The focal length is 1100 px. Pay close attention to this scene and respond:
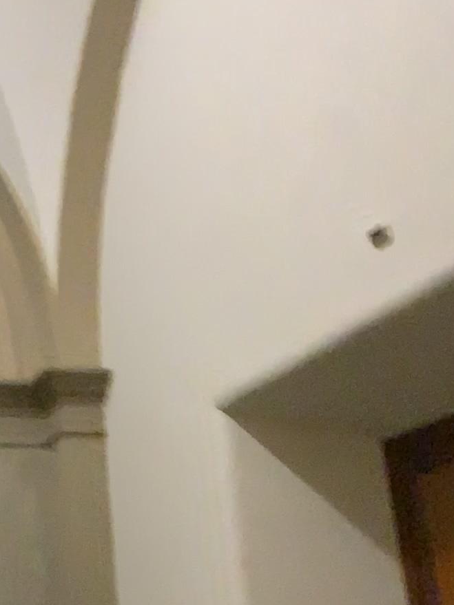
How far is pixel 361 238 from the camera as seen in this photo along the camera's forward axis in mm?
2815

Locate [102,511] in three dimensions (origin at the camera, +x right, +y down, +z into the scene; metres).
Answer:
(-0.45, 0.76, 3.91)

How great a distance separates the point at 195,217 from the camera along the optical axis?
361 centimetres

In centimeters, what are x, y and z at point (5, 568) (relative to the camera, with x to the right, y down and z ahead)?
(-81, 97, 391)

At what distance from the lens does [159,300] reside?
379 cm

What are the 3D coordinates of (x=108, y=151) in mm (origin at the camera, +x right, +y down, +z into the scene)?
(-442, -559, 4139)

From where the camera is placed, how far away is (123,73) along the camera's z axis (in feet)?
13.4

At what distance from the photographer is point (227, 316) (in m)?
3.34

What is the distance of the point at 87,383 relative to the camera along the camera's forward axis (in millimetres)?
3969

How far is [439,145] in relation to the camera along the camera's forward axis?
2.59 meters

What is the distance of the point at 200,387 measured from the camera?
344 cm

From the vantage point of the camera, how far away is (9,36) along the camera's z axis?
155 inches
